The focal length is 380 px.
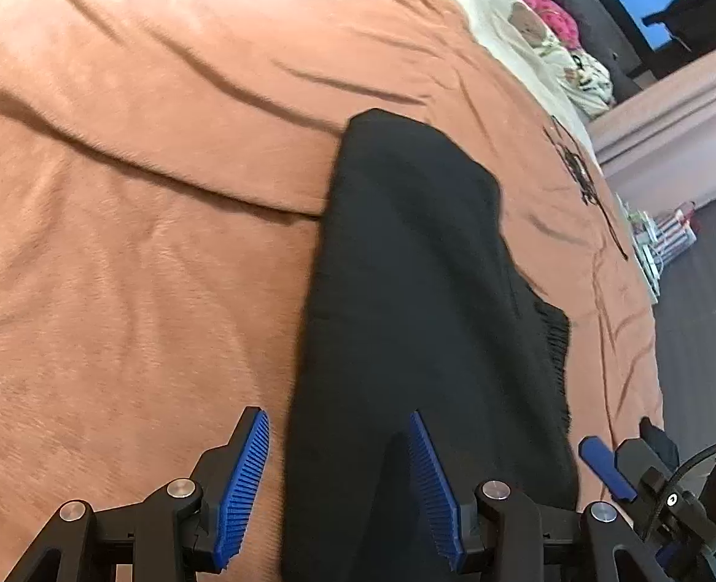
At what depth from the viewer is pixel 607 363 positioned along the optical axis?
421 millimetres

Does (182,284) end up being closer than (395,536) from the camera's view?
No

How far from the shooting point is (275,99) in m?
0.215

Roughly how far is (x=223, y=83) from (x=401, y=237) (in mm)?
148

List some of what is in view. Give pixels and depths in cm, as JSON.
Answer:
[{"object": "bedspread", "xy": [86, 260], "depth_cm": 11.5}, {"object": "black pants", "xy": [417, 335], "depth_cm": 14.3}]

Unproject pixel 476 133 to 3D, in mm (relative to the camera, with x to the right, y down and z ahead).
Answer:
(138, -182, 394)

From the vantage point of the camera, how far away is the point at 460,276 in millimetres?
166

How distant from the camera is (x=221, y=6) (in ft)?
0.745

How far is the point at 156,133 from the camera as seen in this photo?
0.153 meters

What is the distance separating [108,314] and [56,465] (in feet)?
0.190

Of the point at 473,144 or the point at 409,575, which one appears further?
the point at 473,144

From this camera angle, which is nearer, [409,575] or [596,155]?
[409,575]

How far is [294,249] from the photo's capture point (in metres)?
0.180

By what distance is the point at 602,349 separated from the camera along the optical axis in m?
0.426

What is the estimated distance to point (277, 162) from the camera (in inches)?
7.67

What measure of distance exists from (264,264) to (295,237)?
0.026 metres

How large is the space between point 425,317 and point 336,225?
5.1 centimetres

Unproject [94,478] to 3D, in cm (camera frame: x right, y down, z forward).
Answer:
(-8.5, 6.0, 8.9)
